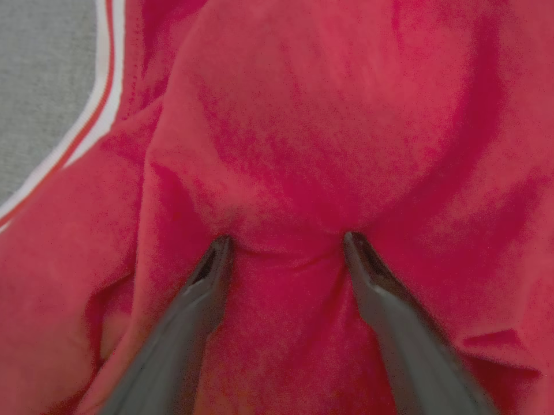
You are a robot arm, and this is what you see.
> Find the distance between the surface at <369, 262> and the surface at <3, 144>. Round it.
A straight line from the surface at <369, 262> to the surface at <3, 144> would be 7 inches long.
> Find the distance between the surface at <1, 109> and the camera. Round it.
From the lens, the surface at <1, 109> is about 5 inches away.
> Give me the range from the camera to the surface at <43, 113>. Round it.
The surface at <43, 113> sits 5 inches from the camera.
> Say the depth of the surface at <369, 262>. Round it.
The distance between the lens and the surface at <369, 262> is 4 inches.
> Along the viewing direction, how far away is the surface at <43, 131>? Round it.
The surface at <43, 131> has a depth from the camera of 5 inches.
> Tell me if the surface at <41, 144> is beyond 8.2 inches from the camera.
no
